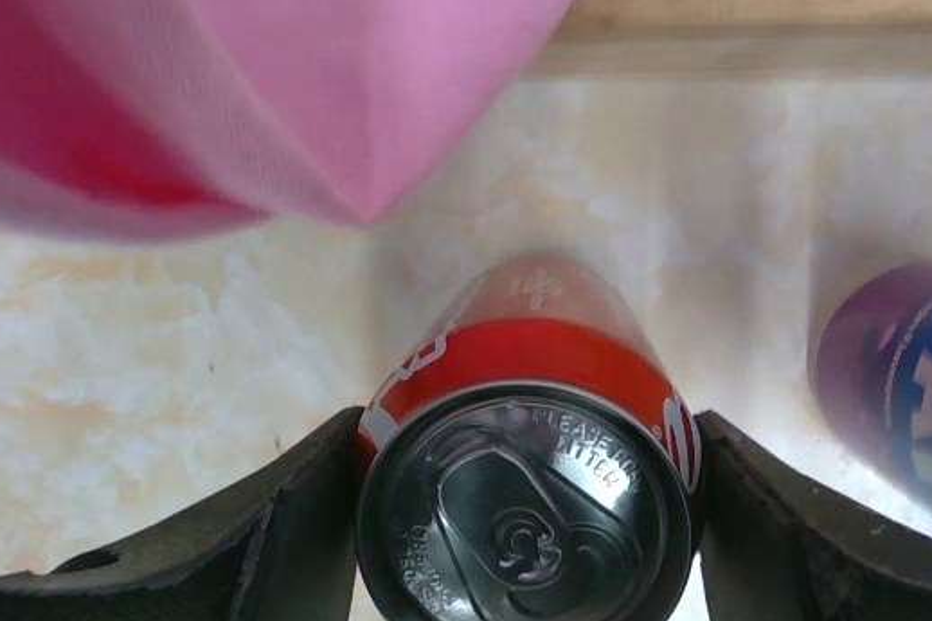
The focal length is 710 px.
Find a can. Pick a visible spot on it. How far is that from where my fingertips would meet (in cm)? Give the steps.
Where the fingertips would meet: at (531, 430), depth ≈ 14.9 cm
Can: at (531, 441), depth ≈ 10.8 cm
Ahead = object depth - fingertip depth = 10.8 - 14.9 = -4.1 cm
Right of the fingertips ≈ 0.0 cm
Down from the fingertips ≈ -0.3 cm
Straight-line distance = sqrt(ahead^2 + right^2 + down^2) = sqrt((-4.1)^2 + 0.0^2 + (-0.3)^2) = 4.1 cm
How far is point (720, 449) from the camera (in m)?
0.12
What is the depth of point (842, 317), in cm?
20.3
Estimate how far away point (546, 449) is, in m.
0.11
